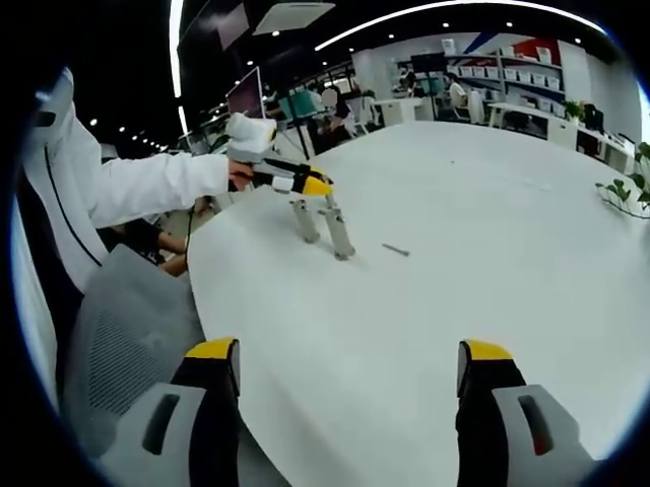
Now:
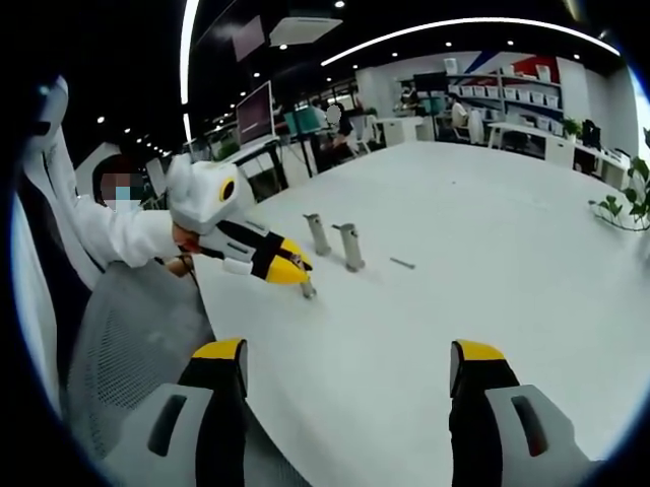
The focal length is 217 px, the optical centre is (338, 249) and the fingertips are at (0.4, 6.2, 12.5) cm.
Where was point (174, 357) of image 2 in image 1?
[165, 357]
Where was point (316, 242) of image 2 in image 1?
[303, 230]
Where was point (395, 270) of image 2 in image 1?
[388, 257]
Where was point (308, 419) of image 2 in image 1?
[305, 413]
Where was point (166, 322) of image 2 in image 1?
[157, 322]
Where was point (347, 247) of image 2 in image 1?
[334, 233]
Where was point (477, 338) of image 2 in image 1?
[484, 337]
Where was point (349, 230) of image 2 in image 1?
[335, 216]
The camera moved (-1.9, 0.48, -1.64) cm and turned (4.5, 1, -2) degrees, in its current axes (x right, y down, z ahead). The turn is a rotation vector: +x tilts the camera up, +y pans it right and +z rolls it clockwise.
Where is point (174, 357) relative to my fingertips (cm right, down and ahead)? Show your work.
Match in image 1: (165, 357)
Lens distortion: too large to triangulate
Depth by eye ≈ 18.0 cm
Right of the camera ≈ -19.8 cm
Down from the camera ≈ 13.1 cm
From the fingertips = (right, down, depth) - fingertips = (-19.8, 13.1, 18.0) - (0.4, 6.2, 12.5) = (-20.2, 6.9, 5.5) cm
If I closed now, would that point be between the fingertips? no
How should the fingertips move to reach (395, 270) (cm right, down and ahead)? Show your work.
Match in image 1: (388, 257)
Lens distortion: too large to triangulate
Depth by eye ≈ 28.1 cm
Right of the camera ≈ 7.6 cm
Down from the camera ≈ 2.8 cm
From the fingertips = (right, down, depth) - fingertips = (7.6, 2.8, 28.1) - (0.4, 6.2, 12.5) = (7.2, -3.4, 15.6) cm
If I closed now, would that point be between the fingertips? no
